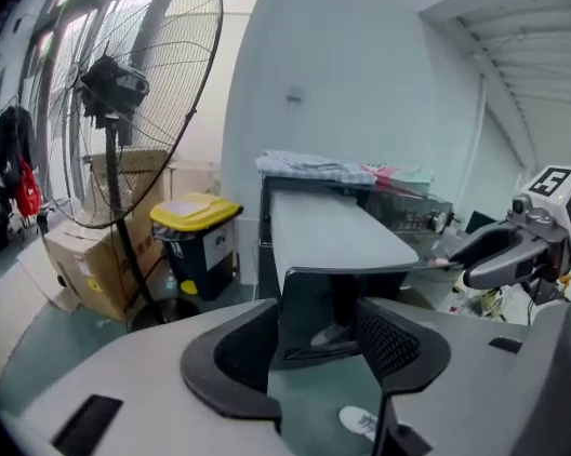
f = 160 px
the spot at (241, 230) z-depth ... 97.1 centimeters
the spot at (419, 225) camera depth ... 34.6 centimeters
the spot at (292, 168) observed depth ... 25.4 centimeters
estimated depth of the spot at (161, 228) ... 69.3 centimeters
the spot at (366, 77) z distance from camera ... 73.2 centimeters
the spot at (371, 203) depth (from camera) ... 30.1 centimeters
